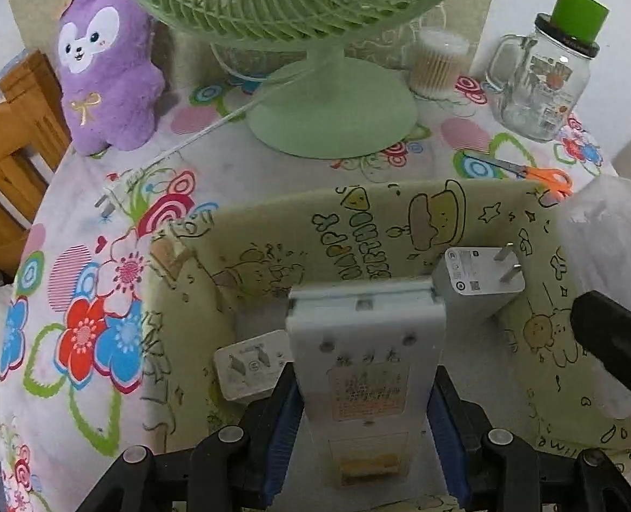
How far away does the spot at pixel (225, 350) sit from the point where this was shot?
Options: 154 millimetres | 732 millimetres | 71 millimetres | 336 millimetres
154 millimetres
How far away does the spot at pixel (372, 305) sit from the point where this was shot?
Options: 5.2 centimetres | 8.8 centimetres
8.8 centimetres
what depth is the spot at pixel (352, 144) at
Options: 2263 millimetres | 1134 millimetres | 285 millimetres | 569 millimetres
285 millimetres
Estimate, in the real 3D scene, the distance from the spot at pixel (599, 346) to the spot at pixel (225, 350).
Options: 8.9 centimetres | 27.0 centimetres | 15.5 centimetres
15.5 centimetres
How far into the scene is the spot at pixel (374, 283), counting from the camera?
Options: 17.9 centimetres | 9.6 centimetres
9.6 centimetres
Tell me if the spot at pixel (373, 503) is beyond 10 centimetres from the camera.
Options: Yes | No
Yes
